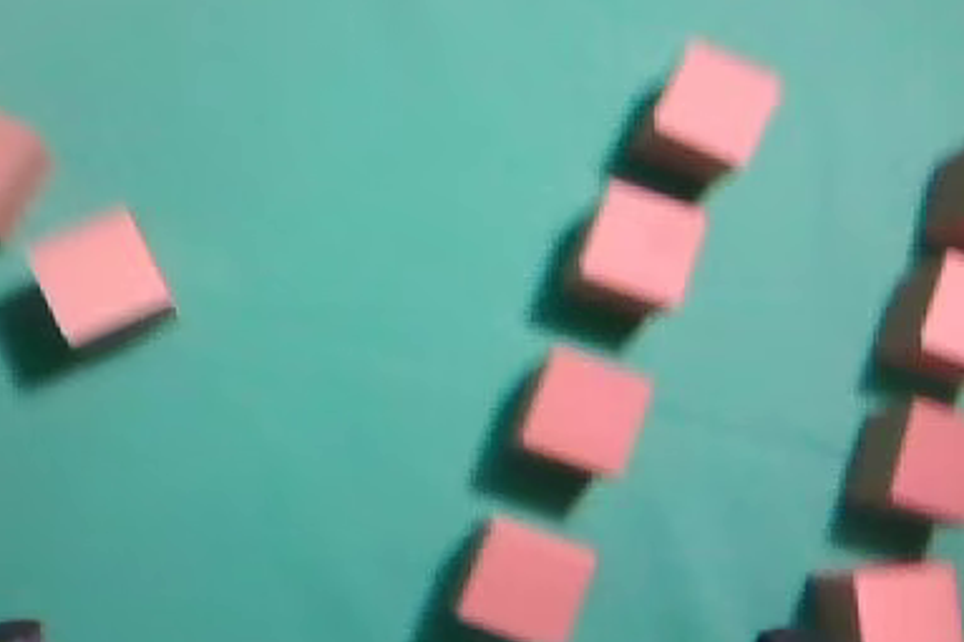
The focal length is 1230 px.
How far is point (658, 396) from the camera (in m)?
0.380
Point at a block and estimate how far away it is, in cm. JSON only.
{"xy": [590, 401], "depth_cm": 34.8}
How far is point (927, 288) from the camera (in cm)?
37.2
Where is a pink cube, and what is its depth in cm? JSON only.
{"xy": [522, 595], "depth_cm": 33.8}
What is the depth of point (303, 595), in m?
0.361
